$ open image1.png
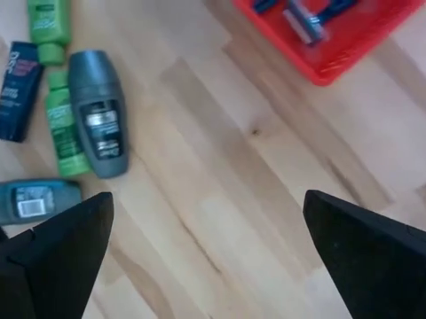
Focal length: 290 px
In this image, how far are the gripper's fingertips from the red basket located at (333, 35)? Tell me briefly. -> It measures 7.3 in.
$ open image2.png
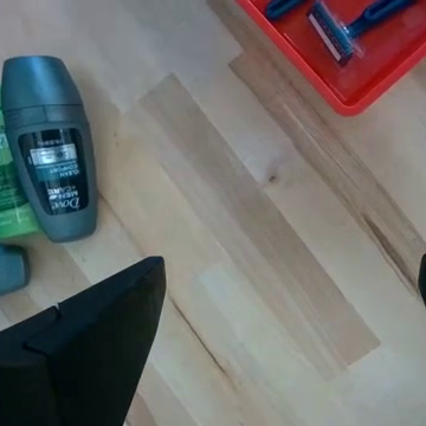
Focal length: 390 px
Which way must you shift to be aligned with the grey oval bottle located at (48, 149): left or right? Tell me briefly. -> Left!
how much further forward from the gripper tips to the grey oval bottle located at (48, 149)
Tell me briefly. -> Close to 4.8 in.
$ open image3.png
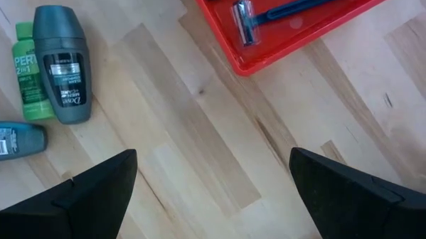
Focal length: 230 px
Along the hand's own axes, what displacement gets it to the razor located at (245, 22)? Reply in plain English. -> Looks like 1.2 in to the right, 2.7 in up and 5.2 in forward.
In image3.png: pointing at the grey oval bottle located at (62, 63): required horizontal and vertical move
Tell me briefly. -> It needs 5.3 in to the left and 1.3 in up.
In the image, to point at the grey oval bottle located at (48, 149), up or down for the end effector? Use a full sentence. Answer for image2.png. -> Shift up, then it points at the grey oval bottle located at (48, 149).
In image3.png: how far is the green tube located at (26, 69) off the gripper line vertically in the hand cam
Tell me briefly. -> Just 1.0 in up.
